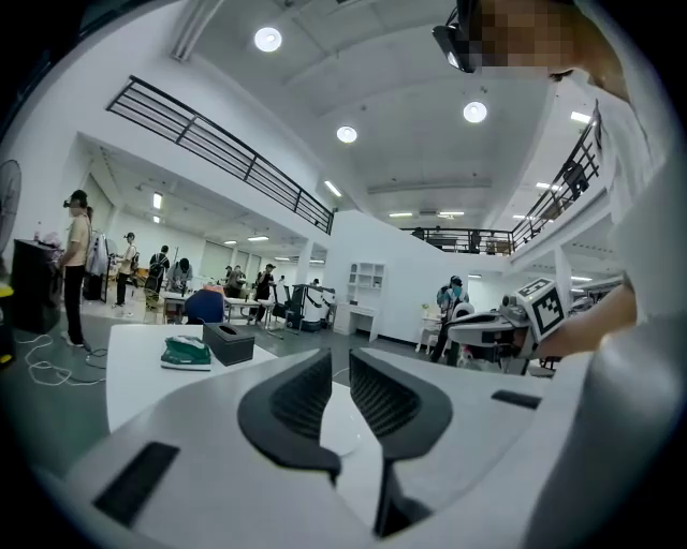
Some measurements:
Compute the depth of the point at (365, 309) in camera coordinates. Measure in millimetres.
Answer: 3726 millimetres
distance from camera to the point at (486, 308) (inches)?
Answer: 170.7 inches
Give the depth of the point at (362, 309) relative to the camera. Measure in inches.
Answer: 147.8 inches
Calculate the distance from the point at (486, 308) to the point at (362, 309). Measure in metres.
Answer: 4.522 metres
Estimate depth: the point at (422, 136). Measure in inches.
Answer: 147.4 inches
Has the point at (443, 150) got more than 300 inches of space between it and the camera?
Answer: no
